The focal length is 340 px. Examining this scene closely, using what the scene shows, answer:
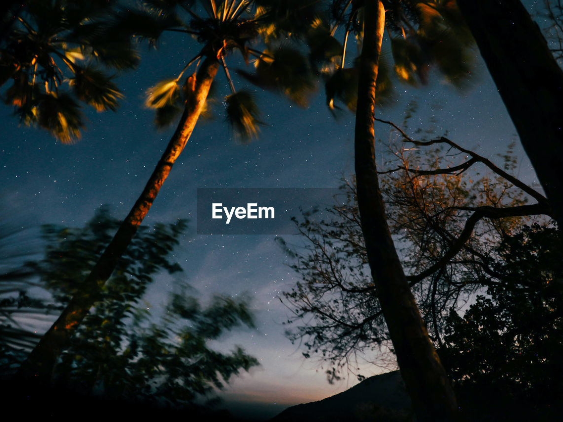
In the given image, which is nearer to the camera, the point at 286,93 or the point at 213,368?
the point at 213,368

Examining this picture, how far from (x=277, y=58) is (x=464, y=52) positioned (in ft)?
13.8

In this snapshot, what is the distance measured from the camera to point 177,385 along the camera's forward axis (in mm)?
2232

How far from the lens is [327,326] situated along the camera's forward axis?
6524 millimetres

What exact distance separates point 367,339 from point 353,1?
7.23 m

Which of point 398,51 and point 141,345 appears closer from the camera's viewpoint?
point 141,345

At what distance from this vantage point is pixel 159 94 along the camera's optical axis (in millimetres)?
8614

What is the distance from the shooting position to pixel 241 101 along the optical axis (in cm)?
844

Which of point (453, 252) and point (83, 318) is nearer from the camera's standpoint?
point (83, 318)

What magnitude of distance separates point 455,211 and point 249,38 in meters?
6.16

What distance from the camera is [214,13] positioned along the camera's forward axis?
8010 mm

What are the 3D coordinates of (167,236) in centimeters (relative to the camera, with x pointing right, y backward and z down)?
(-104, -311, 23)

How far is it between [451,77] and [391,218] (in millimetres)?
3527

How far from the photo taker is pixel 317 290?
6.69 metres

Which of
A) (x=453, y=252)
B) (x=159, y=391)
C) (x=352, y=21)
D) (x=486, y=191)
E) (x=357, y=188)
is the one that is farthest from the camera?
(x=352, y=21)

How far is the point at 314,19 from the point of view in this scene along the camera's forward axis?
313 inches

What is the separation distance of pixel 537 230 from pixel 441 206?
68.8 inches

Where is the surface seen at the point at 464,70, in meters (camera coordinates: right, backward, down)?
(3.90, -7.02, -3.00)

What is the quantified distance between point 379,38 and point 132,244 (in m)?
5.29

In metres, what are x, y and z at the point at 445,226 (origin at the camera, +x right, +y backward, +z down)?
(3.00, -6.06, 0.29)

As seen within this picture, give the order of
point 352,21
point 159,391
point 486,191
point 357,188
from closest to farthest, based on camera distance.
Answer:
point 159,391 → point 357,188 → point 486,191 → point 352,21

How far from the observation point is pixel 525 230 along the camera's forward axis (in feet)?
15.7

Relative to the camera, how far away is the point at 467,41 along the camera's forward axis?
7.28 m
